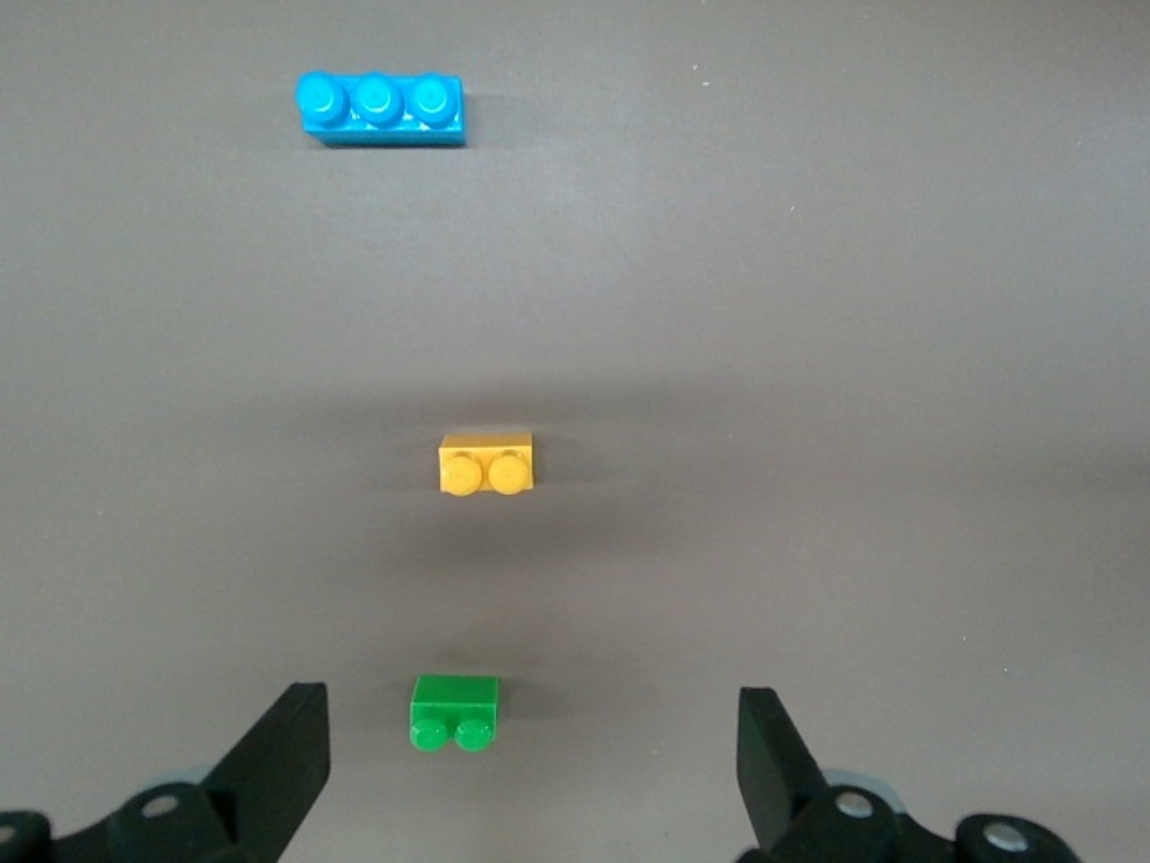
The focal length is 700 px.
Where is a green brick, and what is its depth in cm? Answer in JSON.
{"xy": [455, 712], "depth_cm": 51.0}
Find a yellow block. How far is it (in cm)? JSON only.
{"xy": [487, 462], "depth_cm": 46.8}
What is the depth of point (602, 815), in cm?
59.7
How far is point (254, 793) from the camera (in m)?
0.120
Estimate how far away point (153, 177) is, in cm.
44.3
